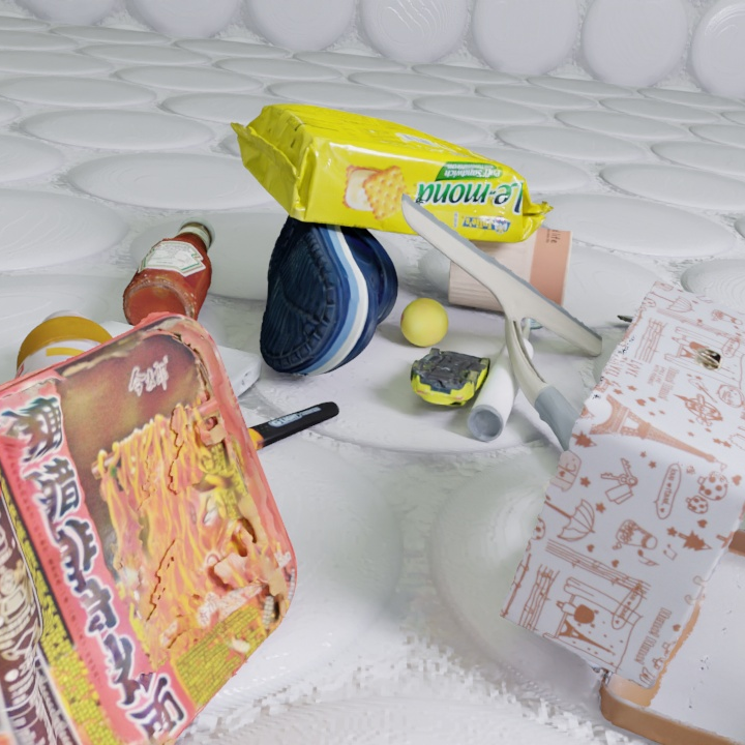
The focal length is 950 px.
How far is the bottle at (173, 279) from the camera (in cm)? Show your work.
Edges: (194, 221), (194, 320)
Actual size across the view ~ 8.5 cm
Size in the image = 320 - 221 = 99 px
Depth = focal length * actual size / size in the image = 950 * 8.5 / 99 = 81.6 cm
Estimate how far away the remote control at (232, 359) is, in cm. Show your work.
Edges: (100, 325), (259, 377)
Actual size across the view ~ 12.3 cm
Size in the image = sqrt((259 - 100)**2 + (377 - 325)**2) = 167 px
Depth = focal length * actual size / size in the image = 950 * 12.3 / 167 = 70.0 cm
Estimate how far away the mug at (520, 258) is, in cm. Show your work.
Edges: (448, 279), (568, 264)
Actual size across the view ~ 11.4 cm
Size in the image = sqrt((568 - 448)**2 + (279 - 264)**2) = 121 px
Depth = focal length * actual size / size in the image = 950 * 11.4 / 121 = 89.5 cm
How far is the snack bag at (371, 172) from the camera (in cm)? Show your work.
Edges: (243, 162), (551, 207)
Actual size across the view ~ 26.5 cm
Size in the image = sqrt((551 - 243)**2 + (207 - 162)**2) = 311 px
Depth = focal length * actual size / size in the image = 950 * 26.5 / 311 = 80.9 cm
